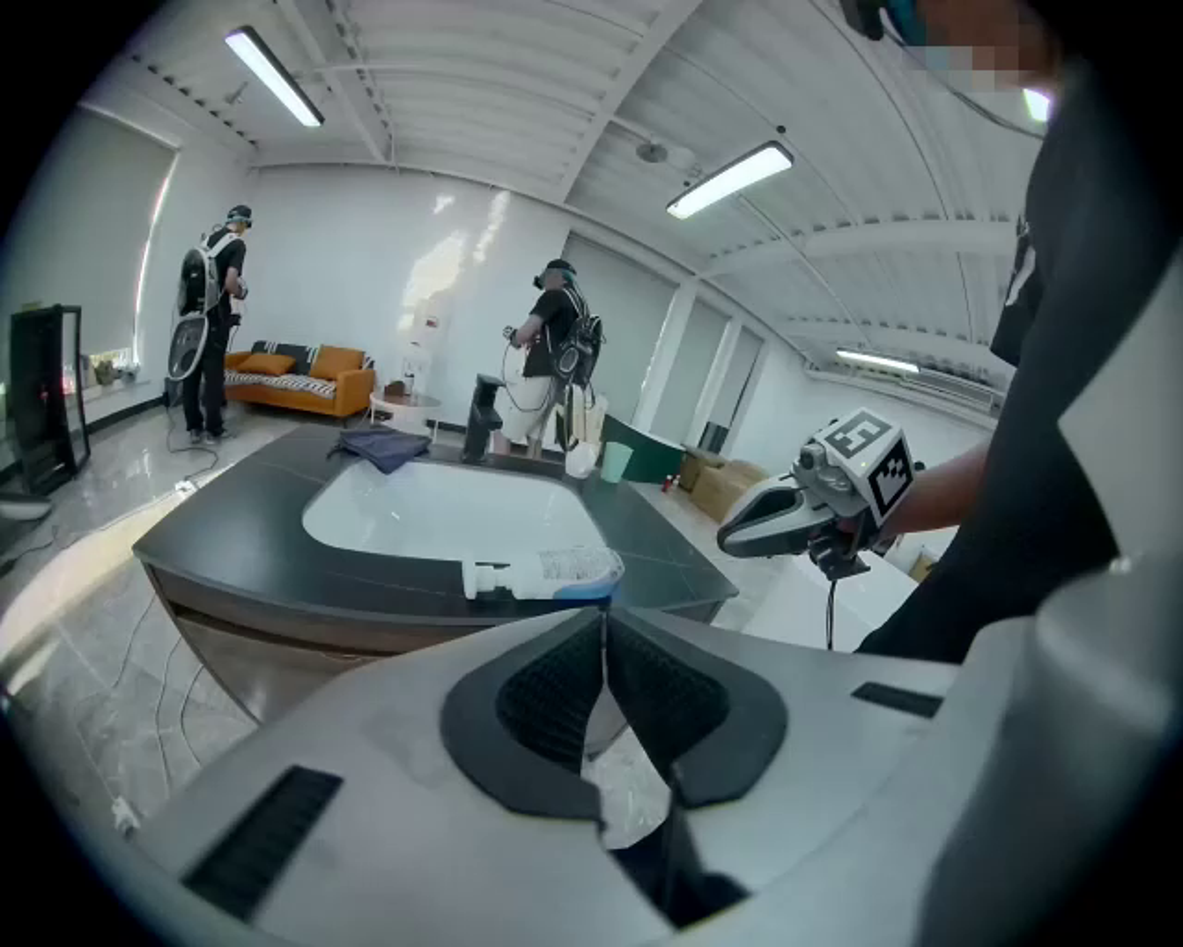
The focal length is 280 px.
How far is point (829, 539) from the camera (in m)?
0.224
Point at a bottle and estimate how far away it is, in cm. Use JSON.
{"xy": [581, 574], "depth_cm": 27.9}
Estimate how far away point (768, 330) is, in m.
3.630
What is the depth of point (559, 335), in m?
1.520
